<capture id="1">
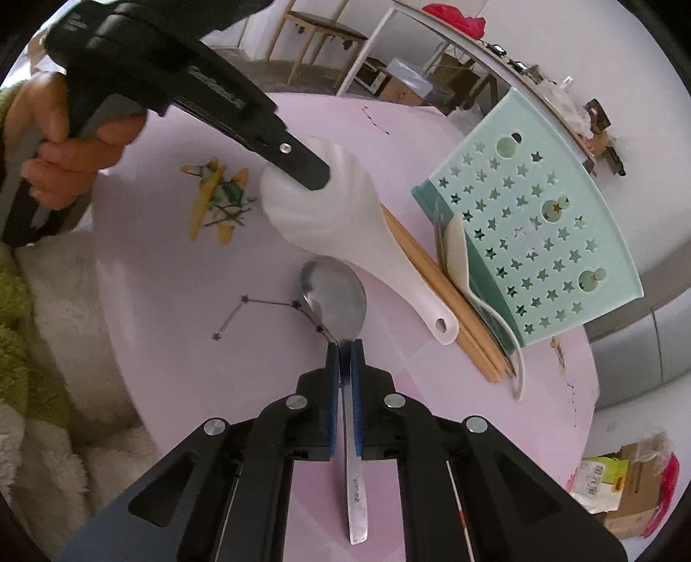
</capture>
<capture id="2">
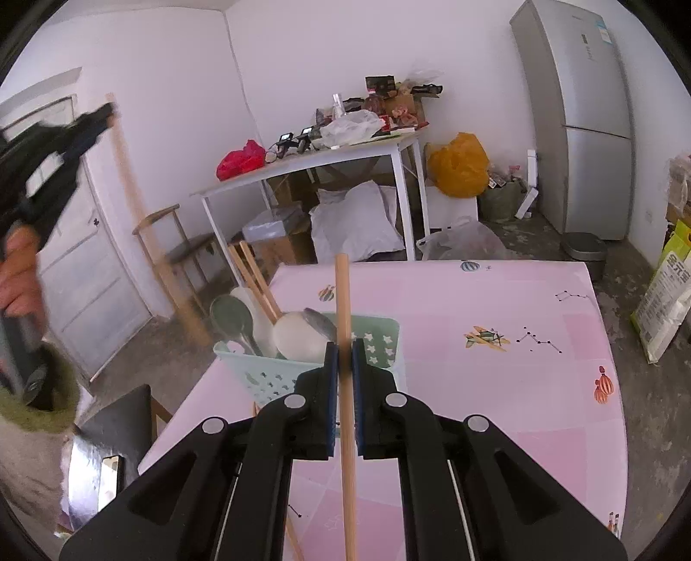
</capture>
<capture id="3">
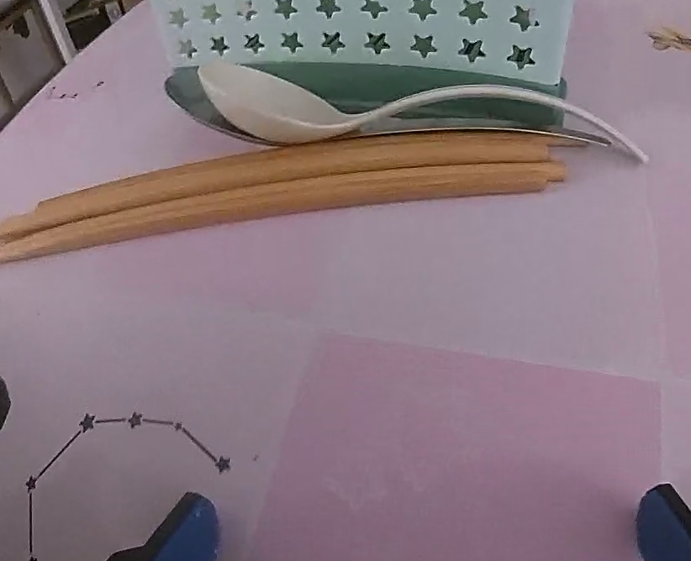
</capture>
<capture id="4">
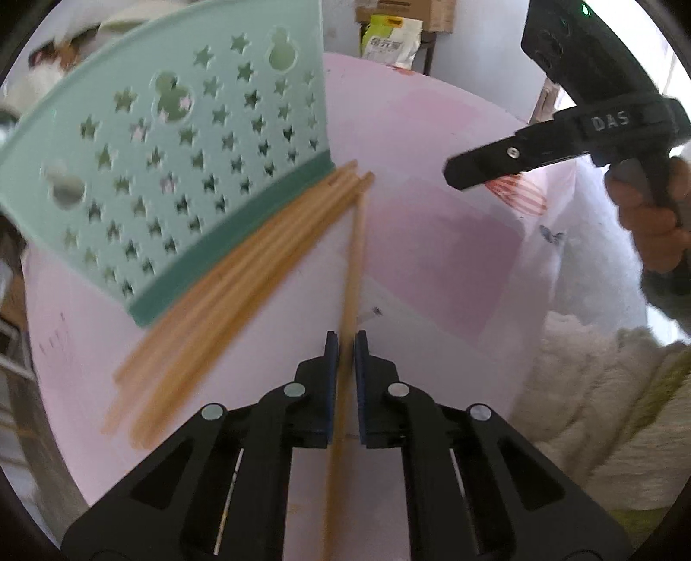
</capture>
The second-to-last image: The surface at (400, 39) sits 0.182 metres from the camera.
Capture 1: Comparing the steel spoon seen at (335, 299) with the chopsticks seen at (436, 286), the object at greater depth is the chopsticks.
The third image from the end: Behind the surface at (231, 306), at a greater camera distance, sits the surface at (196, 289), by 1.578 metres.
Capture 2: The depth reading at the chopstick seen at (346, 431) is 0.115 metres.
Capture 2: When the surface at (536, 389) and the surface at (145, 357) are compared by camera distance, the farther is the surface at (145, 357).
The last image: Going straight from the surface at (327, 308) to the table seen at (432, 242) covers 0.080 metres.
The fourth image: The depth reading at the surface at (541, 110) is 1.025 metres.
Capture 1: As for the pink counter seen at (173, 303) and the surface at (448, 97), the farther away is the surface at (448, 97).
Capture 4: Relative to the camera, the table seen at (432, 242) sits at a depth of 0.166 metres.
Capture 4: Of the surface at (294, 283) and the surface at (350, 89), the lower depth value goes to the surface at (294, 283).
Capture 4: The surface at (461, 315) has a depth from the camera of 0.142 metres.
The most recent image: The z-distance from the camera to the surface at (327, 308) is 0.146 metres.
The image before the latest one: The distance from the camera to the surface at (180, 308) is 0.163 metres.
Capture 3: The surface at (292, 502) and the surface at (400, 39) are 0.162 metres apart.
